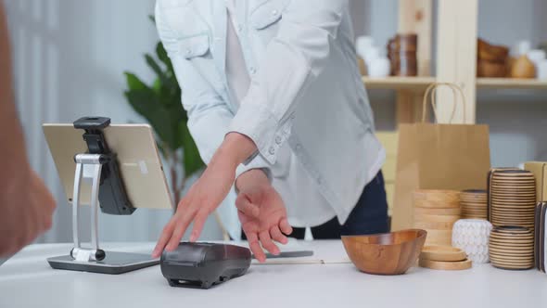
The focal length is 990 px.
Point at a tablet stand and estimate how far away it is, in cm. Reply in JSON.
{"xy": [103, 199], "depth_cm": 191.5}
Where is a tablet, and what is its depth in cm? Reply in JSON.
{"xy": [127, 157], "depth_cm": 186.3}
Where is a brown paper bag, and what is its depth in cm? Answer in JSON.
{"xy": [438, 159], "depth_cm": 226.8}
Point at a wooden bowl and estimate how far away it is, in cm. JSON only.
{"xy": [386, 250], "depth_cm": 171.3}
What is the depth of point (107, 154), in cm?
185.7
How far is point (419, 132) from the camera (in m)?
2.292
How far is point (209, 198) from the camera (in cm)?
167.6
